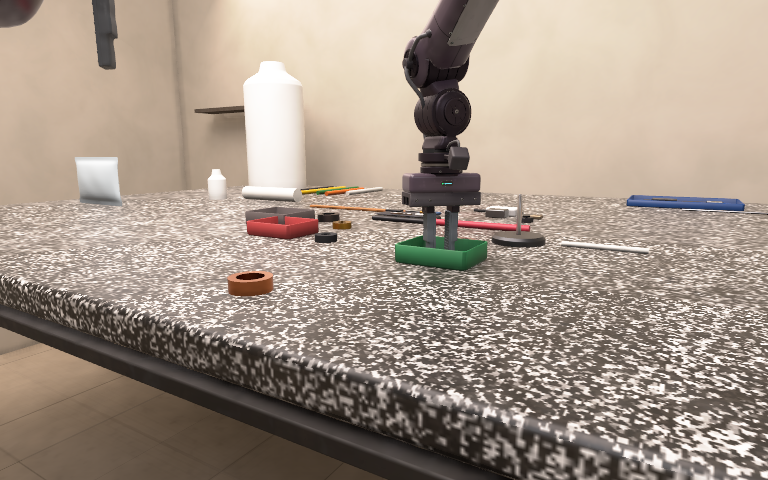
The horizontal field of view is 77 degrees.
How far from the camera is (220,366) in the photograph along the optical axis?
466 millimetres

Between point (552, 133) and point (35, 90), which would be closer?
point (552, 133)

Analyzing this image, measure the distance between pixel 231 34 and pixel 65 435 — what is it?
2.168 meters

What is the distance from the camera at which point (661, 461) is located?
0.278 metres

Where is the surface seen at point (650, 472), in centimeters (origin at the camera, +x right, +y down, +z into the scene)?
(15.3, 13.4, 27.8)

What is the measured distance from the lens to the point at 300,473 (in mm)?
1489

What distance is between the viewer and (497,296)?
1.911ft

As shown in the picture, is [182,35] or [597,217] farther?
[182,35]

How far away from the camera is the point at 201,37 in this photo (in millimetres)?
2906

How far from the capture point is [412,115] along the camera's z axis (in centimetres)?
227.0

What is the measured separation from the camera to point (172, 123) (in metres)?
3.066

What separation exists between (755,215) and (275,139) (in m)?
1.694

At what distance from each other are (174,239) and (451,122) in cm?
61.9

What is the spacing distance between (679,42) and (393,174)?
4.113 feet

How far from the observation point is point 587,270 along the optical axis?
707 millimetres

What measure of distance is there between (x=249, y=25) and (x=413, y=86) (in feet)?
7.795

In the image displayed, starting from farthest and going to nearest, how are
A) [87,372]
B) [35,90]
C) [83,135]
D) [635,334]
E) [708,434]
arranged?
[83,135] > [35,90] > [87,372] > [635,334] > [708,434]

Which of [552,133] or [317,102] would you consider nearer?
[552,133]

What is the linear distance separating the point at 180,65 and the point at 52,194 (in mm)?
1101

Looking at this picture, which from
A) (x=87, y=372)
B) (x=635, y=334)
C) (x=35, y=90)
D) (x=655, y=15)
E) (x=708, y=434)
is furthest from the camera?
(x=35, y=90)

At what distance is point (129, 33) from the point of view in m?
2.782

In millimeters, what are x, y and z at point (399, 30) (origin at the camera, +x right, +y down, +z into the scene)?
(72, -968, 2237)

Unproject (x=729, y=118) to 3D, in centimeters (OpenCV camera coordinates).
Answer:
(118.3, -41.6, 165.8)
